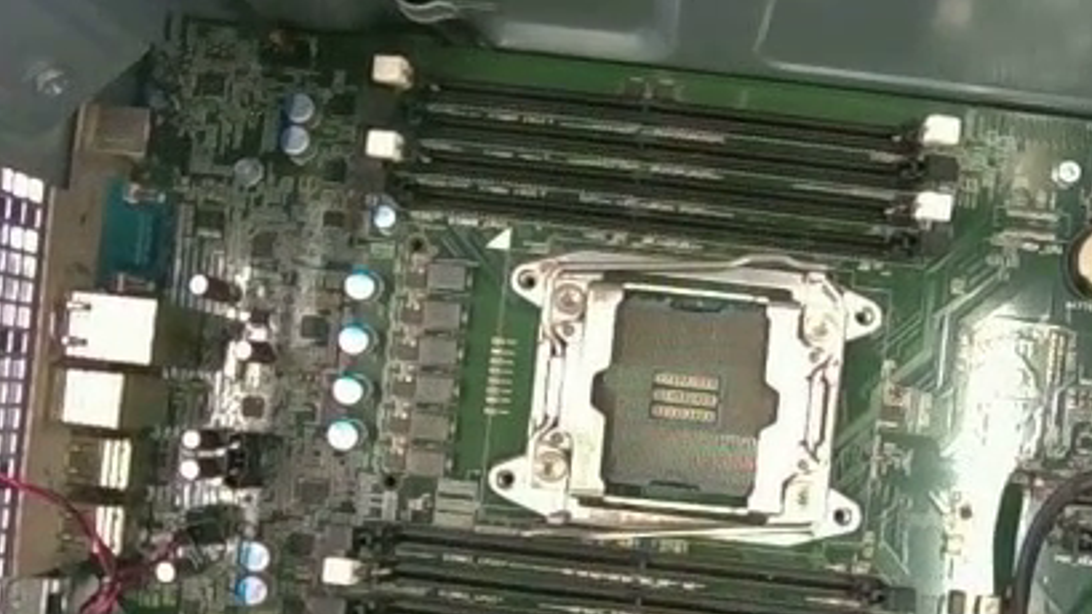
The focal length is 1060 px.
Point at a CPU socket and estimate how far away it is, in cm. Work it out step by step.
Position in the image: (690, 375)
Edges: (534, 380), (834, 412)
Span in pixels = sqrt((834 - 534)^2 + (412 - 380)^2) = 302 px
Actual span ≈ 8.4 cm
Depth = focal length * actual span / span in pixels = 1060 * 8.4 / 302 = 29.5 cm
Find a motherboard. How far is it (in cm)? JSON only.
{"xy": [588, 428], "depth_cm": 29.2}
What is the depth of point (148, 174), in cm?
29.3
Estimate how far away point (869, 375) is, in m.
0.296
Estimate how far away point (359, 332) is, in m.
0.294
